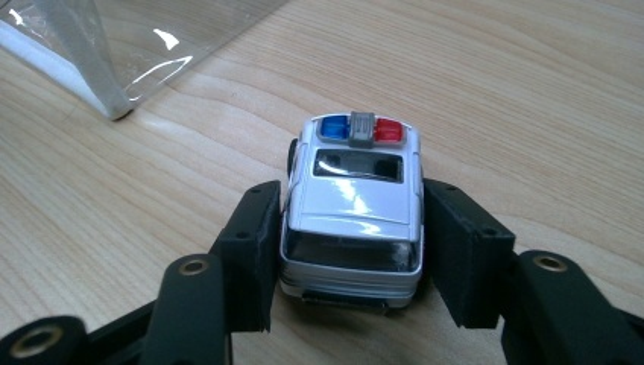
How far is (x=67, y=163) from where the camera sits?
12.7 centimetres

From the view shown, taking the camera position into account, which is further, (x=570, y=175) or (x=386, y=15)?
(x=386, y=15)

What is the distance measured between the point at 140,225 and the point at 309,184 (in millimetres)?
69

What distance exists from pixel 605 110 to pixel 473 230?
4.74 inches

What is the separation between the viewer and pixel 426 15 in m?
0.176

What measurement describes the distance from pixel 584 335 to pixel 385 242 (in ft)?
0.122

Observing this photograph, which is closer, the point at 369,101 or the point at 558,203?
the point at 558,203

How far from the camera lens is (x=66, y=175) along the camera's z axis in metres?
0.124

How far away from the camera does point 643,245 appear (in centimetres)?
10.8

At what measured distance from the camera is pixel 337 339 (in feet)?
0.309

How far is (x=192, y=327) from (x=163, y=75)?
13.7cm

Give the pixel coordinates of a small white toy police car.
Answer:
[357,198]

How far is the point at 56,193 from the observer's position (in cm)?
12.0

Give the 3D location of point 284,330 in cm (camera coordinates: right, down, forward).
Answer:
(-1.1, 4.3, 9.6)

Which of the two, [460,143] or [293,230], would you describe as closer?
[293,230]

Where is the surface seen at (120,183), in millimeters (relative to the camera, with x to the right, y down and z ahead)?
(-75, 0, 122)

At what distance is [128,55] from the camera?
0.527 ft

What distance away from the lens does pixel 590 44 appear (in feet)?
0.530
